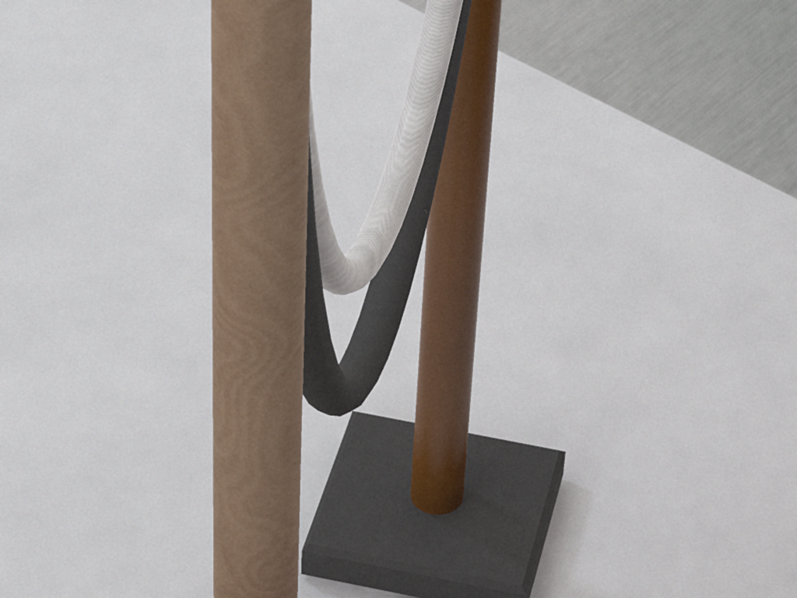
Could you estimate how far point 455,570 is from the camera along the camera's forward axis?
3.011 ft

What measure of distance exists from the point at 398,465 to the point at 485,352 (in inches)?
3.26

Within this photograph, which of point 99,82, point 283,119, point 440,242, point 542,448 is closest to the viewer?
point 283,119

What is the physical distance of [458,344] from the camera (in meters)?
0.887

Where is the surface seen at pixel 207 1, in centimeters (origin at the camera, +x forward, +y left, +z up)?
(117.8, 8.0, 12.4)

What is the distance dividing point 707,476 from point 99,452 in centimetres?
21.1

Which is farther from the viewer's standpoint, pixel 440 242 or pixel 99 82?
pixel 99 82

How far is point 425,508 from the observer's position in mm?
936

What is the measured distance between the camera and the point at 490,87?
82.5cm

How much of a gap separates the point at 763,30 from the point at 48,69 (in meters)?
1.424

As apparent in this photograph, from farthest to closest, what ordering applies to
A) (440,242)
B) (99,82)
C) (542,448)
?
(99,82) > (542,448) > (440,242)

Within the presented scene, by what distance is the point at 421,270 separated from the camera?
1.053 m

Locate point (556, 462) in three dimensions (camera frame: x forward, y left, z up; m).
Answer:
(0.958, -0.054, -0.056)

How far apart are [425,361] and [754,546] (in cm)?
14.0

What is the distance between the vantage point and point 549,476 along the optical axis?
0.952 m

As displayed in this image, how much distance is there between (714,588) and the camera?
937 mm

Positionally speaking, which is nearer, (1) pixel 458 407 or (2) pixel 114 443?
(1) pixel 458 407

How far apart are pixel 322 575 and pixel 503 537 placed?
2.39 inches

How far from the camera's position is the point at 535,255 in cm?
106.3

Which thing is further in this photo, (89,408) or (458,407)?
(89,408)

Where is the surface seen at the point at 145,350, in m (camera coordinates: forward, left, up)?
(1.014, 0.091, -0.018)

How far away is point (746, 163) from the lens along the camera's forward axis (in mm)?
2334

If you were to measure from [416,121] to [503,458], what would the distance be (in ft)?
0.777
